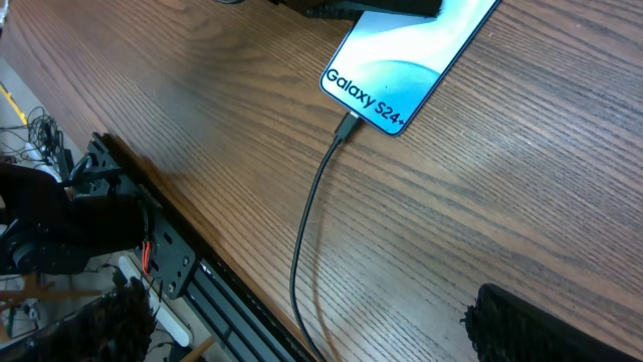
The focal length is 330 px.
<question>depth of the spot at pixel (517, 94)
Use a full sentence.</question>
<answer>From the viewpoint of this photo, the spot at pixel (517, 94) is 22.0 centimetres away.</answer>
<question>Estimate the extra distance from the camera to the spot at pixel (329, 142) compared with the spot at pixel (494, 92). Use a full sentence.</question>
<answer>How much farther the spot at pixel (329, 142) is than the spot at pixel (494, 92) from the camera: 6.3 centimetres.</answer>
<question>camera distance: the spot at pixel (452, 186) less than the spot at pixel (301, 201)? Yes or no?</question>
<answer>yes</answer>
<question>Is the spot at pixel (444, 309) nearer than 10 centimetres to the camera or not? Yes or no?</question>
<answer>no</answer>
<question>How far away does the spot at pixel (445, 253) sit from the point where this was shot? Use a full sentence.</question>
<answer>Relative to the camera, the spot at pixel (445, 253) sits at a depth of 24.5 centimetres.</answer>
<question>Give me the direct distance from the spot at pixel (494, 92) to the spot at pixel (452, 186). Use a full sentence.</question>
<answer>A string stretched from the spot at pixel (494, 92) to the spot at pixel (452, 186) would measure 7.2 centimetres.</answer>
